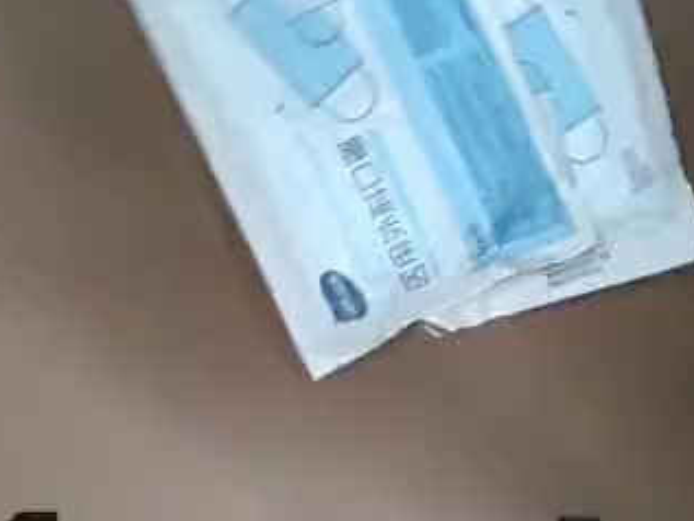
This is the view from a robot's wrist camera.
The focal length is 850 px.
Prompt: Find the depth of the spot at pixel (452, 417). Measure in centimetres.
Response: Roughly 41 centimetres from the viewpoint.

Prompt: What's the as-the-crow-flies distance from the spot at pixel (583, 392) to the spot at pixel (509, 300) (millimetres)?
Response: Close to 62 millimetres.

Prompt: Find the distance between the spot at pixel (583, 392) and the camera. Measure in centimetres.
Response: It's about 42 centimetres away.

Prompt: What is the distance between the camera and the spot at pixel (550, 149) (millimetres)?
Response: 388 millimetres, roughly.

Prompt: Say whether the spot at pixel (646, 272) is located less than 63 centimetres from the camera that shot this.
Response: yes

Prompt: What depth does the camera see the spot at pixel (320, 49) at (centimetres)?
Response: Close to 37 centimetres.

